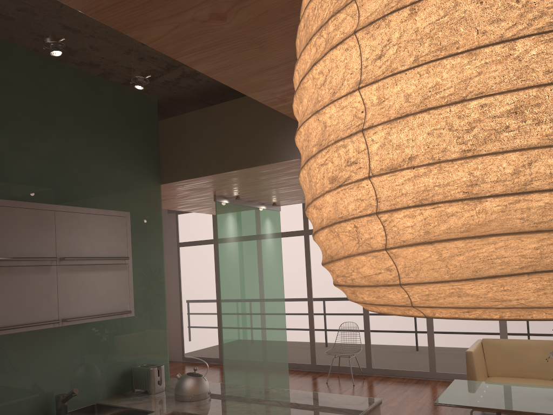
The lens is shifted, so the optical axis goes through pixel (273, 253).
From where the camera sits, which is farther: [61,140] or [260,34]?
[61,140]

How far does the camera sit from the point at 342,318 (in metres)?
8.08

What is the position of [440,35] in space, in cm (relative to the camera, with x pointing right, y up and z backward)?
(10, 13, -29)

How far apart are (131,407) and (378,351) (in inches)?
205

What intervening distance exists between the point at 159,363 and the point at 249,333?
144 cm

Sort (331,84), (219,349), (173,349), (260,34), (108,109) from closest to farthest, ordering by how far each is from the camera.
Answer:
(331,84), (260,34), (108,109), (219,349), (173,349)

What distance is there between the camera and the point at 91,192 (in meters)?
3.62

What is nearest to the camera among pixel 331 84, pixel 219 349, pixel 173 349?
pixel 331 84

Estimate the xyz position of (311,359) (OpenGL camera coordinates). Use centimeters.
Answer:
(68, -186, -838)

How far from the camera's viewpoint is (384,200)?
33 centimetres

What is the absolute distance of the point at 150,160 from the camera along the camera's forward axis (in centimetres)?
416

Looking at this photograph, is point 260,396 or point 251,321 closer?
point 260,396

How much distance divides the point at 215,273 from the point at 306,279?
6.67 feet

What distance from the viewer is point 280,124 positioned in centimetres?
361

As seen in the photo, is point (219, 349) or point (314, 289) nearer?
point (314, 289)

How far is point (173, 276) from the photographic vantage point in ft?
33.2

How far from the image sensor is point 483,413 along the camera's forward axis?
5586 mm

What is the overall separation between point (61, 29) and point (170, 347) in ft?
26.0

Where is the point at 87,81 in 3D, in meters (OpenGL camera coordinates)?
(-1.42, 1.32, -3.65)

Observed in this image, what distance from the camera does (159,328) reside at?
13.5 feet

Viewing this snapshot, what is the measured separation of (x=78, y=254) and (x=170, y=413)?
3.98 ft

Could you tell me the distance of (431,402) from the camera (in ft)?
20.2

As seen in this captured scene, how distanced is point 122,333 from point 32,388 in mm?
799
